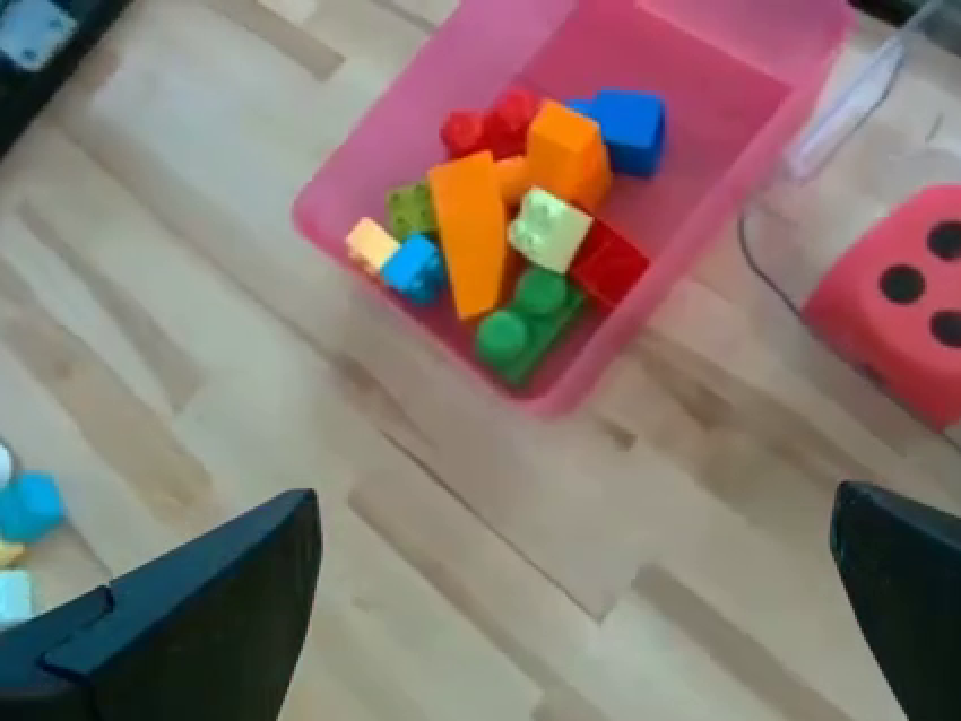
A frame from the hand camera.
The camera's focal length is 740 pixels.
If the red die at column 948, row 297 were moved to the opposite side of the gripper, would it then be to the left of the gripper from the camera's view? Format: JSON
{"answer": "yes"}

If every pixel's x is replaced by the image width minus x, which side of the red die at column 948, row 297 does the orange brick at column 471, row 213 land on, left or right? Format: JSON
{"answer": "right"}

